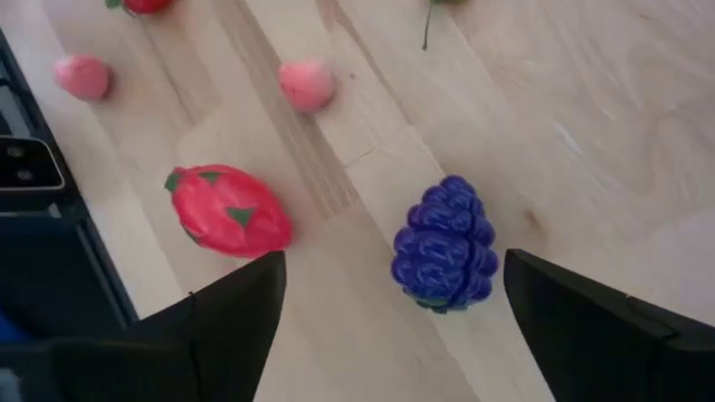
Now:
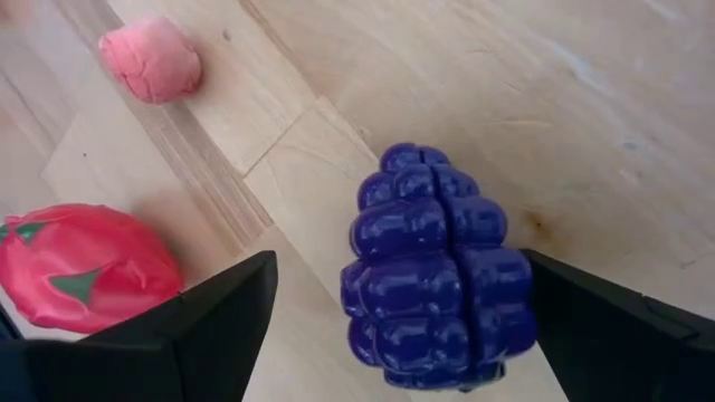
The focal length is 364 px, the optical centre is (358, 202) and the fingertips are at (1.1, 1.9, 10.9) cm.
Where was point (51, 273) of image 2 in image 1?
[226, 204]
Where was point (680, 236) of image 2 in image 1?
[610, 236]
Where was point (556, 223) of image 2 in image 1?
[544, 220]
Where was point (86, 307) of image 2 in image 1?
[243, 231]
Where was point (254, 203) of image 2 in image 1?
[348, 185]
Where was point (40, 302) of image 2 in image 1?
[211, 223]
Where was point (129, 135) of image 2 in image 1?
[260, 127]
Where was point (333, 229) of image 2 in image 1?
[399, 206]
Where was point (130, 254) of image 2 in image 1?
[267, 203]
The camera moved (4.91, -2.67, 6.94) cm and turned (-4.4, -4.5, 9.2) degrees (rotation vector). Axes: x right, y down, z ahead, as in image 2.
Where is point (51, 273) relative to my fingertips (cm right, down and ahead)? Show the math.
Match in image 1: (226, 204)
Lens distortion: small
Corrected for the turn = (226, 204) rotated by (4.4, 4.5, -9.2) degrees = (257, 195)
Parallax in x = 257 - 51 = 206 px
Pixels from centre = 257 - 358 = -101 px
Depth = (focal length * move right - pixels from centre * move ahead) / parallax = (364 * 4.91 - (-101) * 6.94) / 206 = (1787.24 - (-700.94)) / 206 = 2488.18 / 206 = 12.1 cm
Right of the camera ≈ -10.4 cm
Down from the camera ≈ 2.4 cm
Offset = (right, down, depth) - fingertips = (-10.4, 2.4, 12.1) - (1.1, 1.9, 10.9) = (-11.5, 0.5, 1.2) cm
Is that point where the fingertips would close? no
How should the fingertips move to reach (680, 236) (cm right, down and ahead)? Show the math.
Match in image 1: (610, 236)
Lens distortion: small
Corrected for the turn = (610, 236) rotated by (4.4, 4.5, -9.2) degrees = (655, 164)
Parallax in y = 164 - 236 = -72 px
Pixels from centre = 164 - 202 = -38 px
Depth = (focal length * move down - pixels from centre * move ahead) / parallax = (364 * (-2.67) - (-38) * 6.94) / (-72) = (-971.88 - (-263.72)) / (-72) = -708.16 / (-72) = 9.8 cm
Right of the camera = (x - centre x) * depth / focal length = (680 - 358) * 9.8 / 364 = 8.7 cm
Down from the camera = (y - centre y) * depth / focal length = (236 - 202) * 9.8 / 364 = 0.9 cm
Offset = (right, down, depth) - fingertips = (8.7, 0.9, 9.8) - (1.1, 1.9, 10.9) = (7.6, -1.0, -1.1) cm
Is that point where the fingertips would close? no
